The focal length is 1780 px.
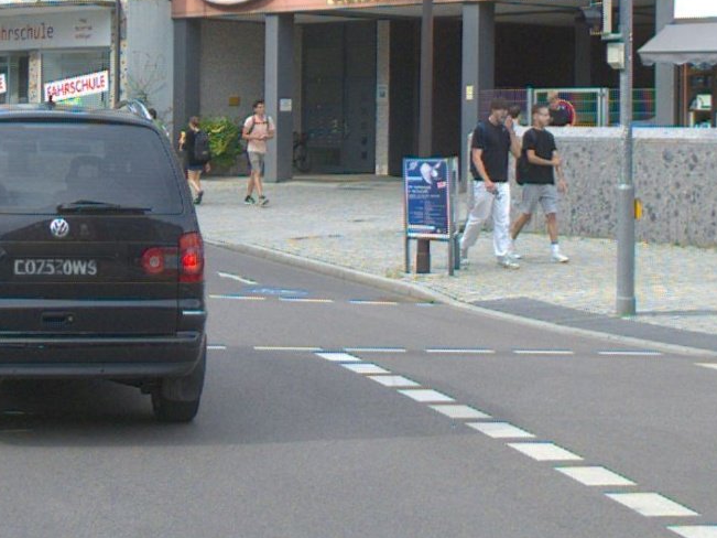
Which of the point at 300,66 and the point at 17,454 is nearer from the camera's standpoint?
the point at 17,454

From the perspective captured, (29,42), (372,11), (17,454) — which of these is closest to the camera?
(17,454)

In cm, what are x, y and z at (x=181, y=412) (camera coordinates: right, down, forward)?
(-96, 75, 970)

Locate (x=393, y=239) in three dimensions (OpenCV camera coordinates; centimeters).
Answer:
(46, -38, 2440)

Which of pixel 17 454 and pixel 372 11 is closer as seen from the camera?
pixel 17 454

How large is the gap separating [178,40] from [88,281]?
3251cm

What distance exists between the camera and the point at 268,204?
3318 cm

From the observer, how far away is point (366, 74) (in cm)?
4574

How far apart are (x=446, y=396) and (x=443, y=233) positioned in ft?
29.5

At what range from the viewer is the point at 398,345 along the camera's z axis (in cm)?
1441

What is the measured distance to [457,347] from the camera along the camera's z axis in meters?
14.5

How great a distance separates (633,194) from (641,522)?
16264mm

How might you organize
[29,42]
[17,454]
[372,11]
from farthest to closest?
[29,42]
[372,11]
[17,454]

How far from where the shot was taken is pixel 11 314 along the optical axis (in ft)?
28.7

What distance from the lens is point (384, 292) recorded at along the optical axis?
19.6m

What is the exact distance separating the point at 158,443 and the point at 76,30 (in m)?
32.9

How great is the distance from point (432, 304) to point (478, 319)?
3.80 feet

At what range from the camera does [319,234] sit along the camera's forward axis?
2659 cm

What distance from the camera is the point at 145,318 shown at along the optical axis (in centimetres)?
897

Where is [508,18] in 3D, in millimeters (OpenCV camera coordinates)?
(3386, -5425, 40723)

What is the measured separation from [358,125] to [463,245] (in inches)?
846

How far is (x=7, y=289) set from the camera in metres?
8.77
